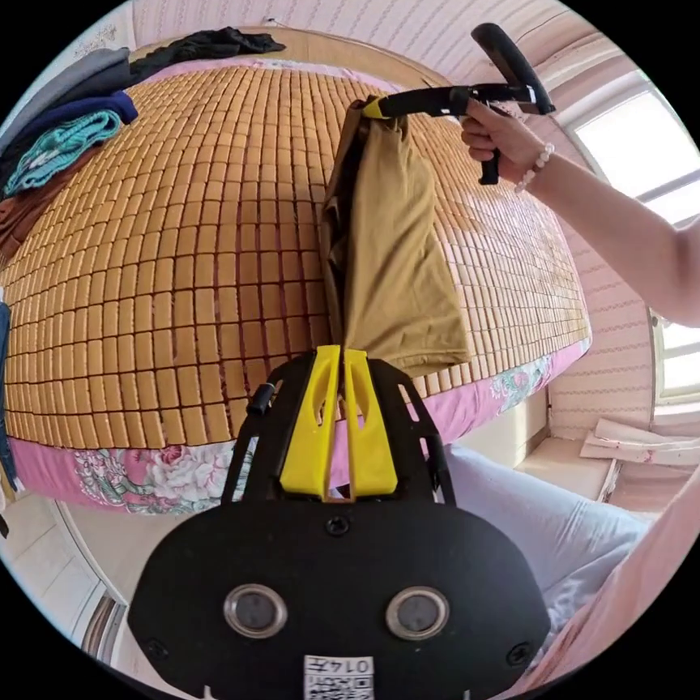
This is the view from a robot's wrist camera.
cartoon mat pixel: Not in the image
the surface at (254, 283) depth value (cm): 25.4
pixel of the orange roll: Can't see any orange roll
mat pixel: (173, 257)
